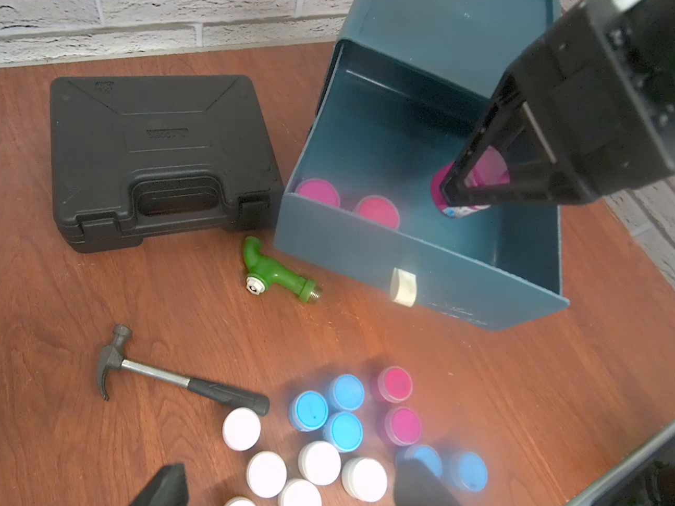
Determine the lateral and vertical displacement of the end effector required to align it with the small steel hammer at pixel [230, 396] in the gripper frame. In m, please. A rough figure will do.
left 0.06 meters and down 0.17 meters
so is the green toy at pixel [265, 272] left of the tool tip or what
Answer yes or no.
yes
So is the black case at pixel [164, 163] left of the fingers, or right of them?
left
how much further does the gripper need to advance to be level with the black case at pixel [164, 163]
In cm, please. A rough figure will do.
32 centimeters
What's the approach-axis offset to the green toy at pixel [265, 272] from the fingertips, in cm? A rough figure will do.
29 centimeters
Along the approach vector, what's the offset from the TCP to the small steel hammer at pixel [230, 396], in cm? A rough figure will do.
20 centimeters
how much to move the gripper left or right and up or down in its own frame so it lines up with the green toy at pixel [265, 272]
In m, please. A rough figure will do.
left 0.03 meters and down 0.09 meters
